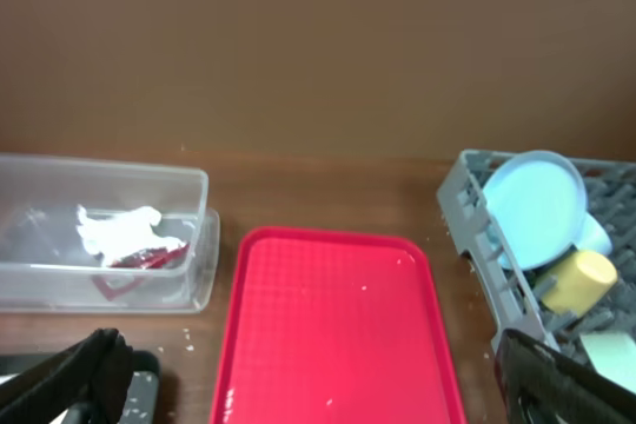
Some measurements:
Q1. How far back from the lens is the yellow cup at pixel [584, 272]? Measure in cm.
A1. 50.4

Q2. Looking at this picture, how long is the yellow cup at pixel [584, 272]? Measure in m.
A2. 0.100

